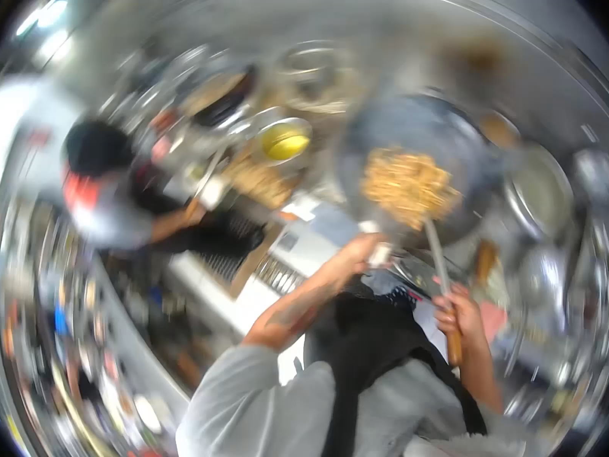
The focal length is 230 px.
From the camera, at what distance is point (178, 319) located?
1269 millimetres

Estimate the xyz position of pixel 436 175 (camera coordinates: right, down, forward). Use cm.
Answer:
(34.5, -14.2, 52.8)

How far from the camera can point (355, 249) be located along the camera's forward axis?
0.45 m

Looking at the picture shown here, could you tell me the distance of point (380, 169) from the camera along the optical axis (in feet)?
2.06

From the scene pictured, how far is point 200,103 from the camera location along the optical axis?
917mm

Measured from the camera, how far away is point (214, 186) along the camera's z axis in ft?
2.84

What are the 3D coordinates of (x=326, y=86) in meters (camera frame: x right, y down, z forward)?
(0.084, -0.567, 0.801)

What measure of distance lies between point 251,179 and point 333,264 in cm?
53.2

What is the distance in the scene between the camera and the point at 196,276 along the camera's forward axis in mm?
1635

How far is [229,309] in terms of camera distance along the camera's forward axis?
1.57 metres

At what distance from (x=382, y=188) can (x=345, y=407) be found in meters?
0.52

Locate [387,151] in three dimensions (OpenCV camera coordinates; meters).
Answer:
(0.248, -0.235, 0.647)

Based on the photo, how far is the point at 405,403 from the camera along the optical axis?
0.651 ft

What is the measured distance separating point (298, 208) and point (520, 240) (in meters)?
0.80

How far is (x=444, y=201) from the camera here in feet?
1.77
